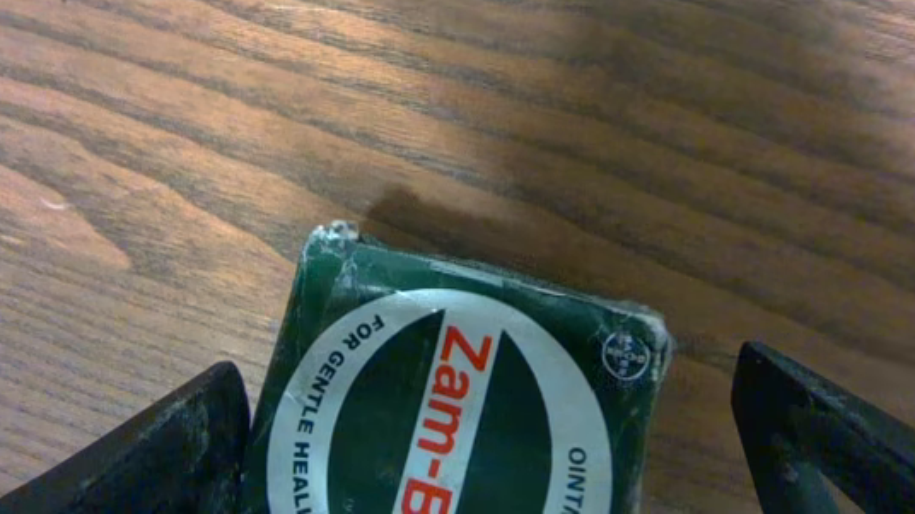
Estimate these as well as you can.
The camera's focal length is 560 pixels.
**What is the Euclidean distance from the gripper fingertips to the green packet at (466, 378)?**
11 mm

